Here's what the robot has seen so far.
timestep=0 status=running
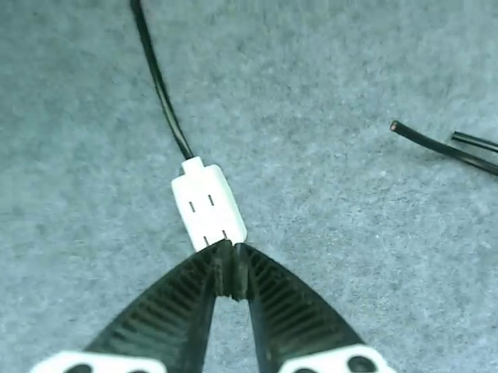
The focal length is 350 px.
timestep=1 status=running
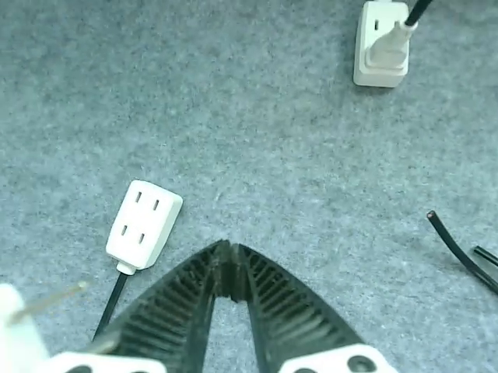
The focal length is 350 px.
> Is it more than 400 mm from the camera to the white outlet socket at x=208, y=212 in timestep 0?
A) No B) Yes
A
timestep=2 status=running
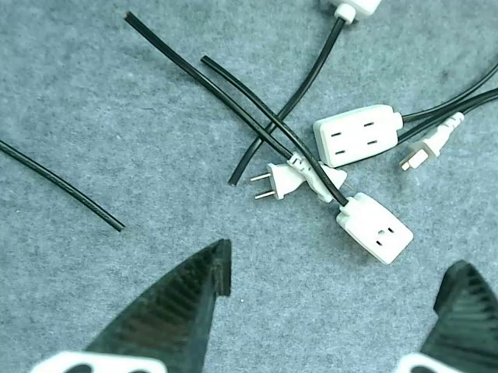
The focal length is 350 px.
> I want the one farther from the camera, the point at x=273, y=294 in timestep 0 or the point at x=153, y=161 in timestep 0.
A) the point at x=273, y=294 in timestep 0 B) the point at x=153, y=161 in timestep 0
B
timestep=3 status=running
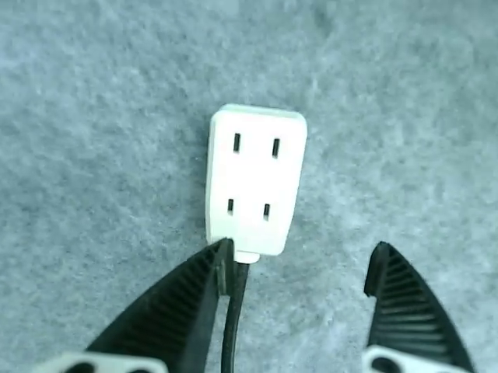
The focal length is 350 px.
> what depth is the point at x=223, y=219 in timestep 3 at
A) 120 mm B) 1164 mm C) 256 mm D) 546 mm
A
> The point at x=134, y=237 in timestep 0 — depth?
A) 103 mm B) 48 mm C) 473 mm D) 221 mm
D
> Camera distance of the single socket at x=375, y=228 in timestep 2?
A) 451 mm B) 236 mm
B
